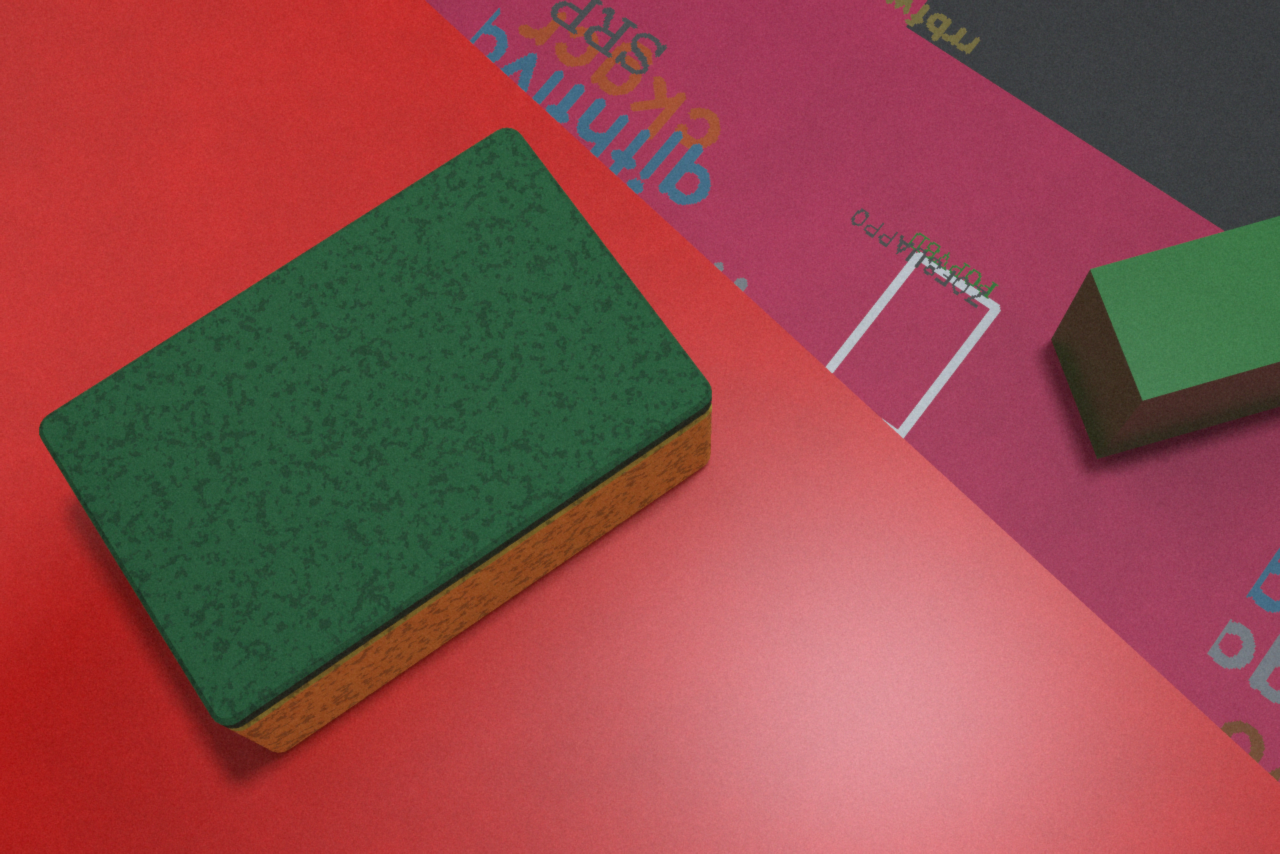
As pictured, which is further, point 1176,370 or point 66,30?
point 66,30

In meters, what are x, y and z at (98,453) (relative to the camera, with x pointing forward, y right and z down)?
(0.304, -0.097, 0.005)

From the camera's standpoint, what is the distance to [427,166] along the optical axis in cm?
36.5

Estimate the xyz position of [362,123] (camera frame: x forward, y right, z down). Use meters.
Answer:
(0.368, -0.060, -0.066)

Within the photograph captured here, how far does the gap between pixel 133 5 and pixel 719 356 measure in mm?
154

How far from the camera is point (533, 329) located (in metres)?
0.309

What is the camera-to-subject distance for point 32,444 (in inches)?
13.72

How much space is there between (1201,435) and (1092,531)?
30 mm

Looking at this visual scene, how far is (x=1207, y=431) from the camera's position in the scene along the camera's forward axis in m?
0.341

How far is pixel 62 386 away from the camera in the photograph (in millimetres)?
352

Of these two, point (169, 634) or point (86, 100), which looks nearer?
point (169, 634)

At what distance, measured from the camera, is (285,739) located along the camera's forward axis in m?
0.318

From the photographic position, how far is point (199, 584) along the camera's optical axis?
0.972ft

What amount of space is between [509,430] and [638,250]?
0.070 metres

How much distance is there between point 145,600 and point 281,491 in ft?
0.098

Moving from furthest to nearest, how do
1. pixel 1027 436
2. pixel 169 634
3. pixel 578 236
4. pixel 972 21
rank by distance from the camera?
pixel 972 21 > pixel 1027 436 > pixel 578 236 > pixel 169 634

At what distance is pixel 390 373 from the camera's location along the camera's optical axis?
307 mm
